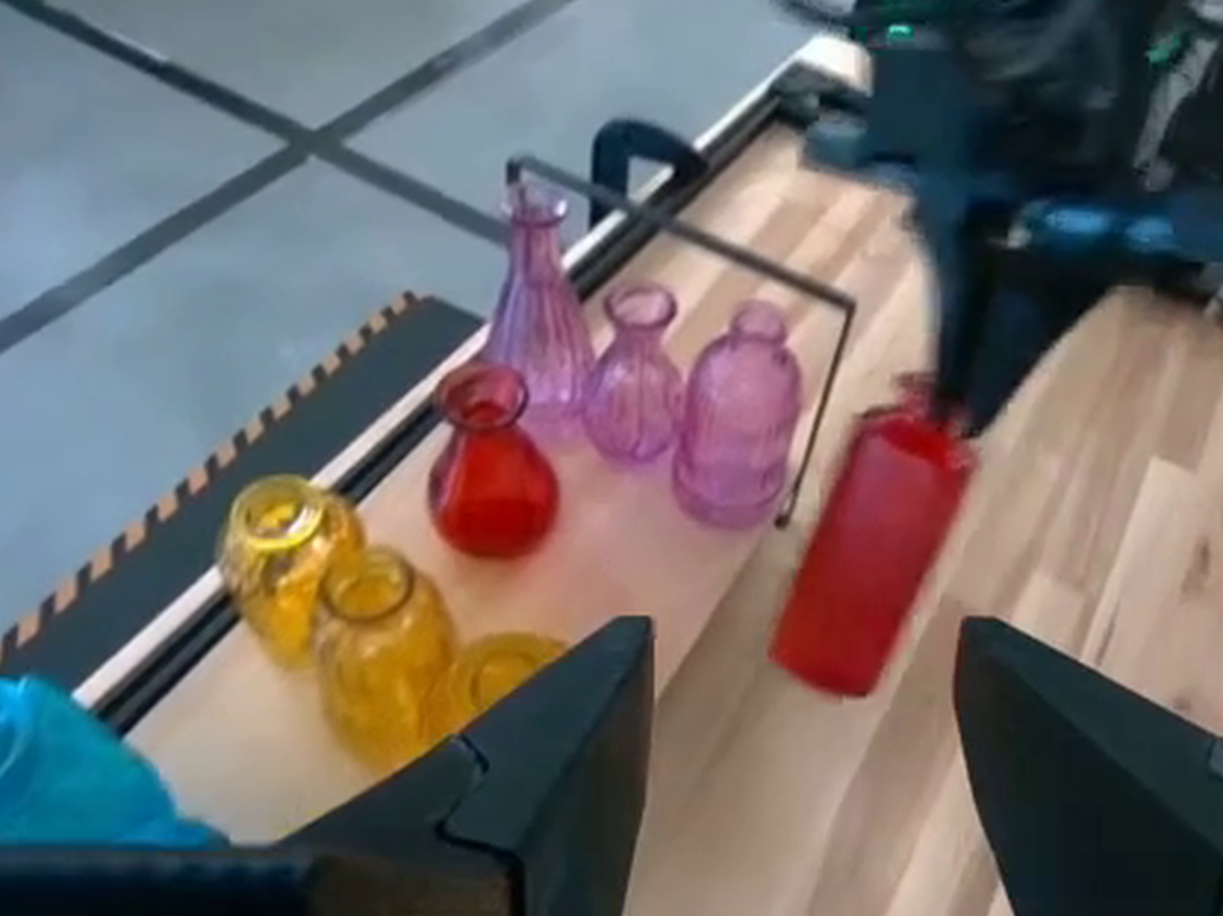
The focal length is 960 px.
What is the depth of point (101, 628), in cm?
137.5
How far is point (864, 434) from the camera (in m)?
0.37
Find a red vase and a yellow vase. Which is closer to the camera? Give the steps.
Red vase: pixel (493, 475), depth ≈ 46.5 cm
Yellow vase: pixel (290, 528), depth ≈ 39.4 cm
Comparison: 39.4 < 46.5
Closer: yellow vase
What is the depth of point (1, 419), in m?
1.59
